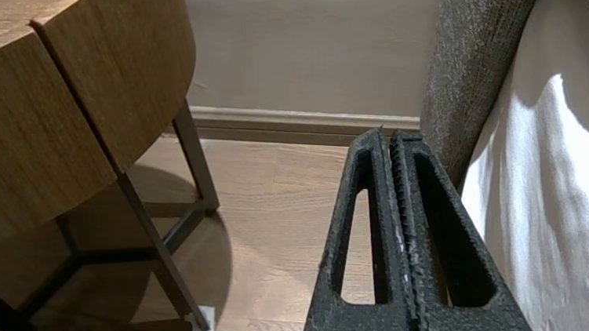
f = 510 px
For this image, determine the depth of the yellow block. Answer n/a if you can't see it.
n/a
Going by depth from the camera, is the spot at pixel (298, 155) the nearer one relative to the bed sheet? Reply YES or NO. Answer n/a if you can't see it.
NO.
